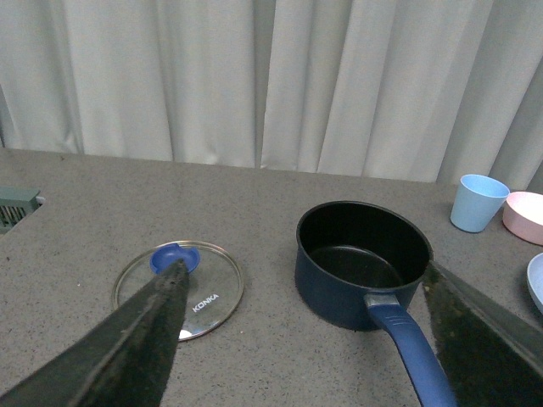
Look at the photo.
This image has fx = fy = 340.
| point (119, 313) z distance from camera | 74 mm |
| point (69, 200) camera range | 603 mm |
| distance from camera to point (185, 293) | 98 mm |
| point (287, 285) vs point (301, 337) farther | Point (287, 285) |
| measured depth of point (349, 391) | 349 mm |
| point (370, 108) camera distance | 651 mm |
